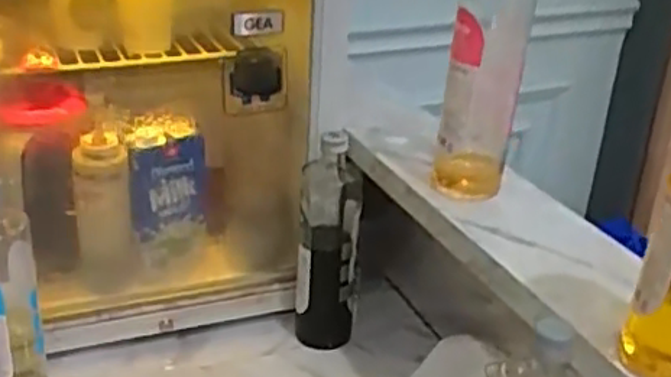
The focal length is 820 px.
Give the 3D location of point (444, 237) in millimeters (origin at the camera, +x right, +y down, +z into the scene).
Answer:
(109, 50, 835)

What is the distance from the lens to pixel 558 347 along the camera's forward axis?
2.015 feet

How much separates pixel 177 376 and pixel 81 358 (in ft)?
0.392

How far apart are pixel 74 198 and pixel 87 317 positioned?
0.492 feet

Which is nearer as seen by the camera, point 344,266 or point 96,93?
point 344,266

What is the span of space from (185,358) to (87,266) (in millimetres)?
171

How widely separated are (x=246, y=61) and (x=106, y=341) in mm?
383

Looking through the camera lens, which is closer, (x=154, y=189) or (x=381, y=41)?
(x=154, y=189)

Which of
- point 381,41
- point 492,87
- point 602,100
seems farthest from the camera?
point 602,100

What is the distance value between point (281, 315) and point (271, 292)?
0.037 metres

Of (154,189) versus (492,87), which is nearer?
(492,87)

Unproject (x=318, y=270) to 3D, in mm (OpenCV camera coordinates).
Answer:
(-21, 100, 991)

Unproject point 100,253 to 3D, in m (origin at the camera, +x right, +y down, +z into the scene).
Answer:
(-0.295, 0.082, 1.012)

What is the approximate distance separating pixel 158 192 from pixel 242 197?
13.5 centimetres

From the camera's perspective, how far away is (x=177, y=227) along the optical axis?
40.87 inches

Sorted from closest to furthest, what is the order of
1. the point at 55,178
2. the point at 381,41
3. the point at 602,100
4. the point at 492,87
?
the point at 492,87 → the point at 55,178 → the point at 381,41 → the point at 602,100

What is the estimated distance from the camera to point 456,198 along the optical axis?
2.831 feet

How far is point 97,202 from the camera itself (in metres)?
0.977

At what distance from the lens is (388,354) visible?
1014 millimetres

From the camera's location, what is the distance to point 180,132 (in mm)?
972

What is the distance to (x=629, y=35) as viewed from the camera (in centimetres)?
166.7

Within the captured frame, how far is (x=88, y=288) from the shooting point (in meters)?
0.996

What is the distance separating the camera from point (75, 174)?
95.0cm
